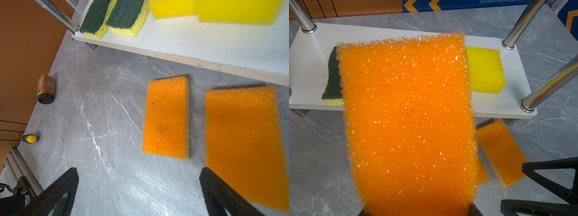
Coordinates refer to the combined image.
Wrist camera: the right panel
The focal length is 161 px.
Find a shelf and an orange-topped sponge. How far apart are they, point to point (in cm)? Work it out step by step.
Shelf: pixel (305, 58), depth ≈ 32.2 cm
Orange-topped sponge: pixel (407, 115), depth ≈ 8.2 cm
Difference in the image plane ≈ 24.7 cm
Depth difference = 32.2 - 8.2 = 24.0 cm
Distance = sqrt(difference in the image plane^2 + depth difference^2) = sqrt(24.7^2 + 24.0^2) = 34.4 cm
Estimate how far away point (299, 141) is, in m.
0.319
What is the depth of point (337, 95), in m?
0.269
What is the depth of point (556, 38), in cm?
52.1
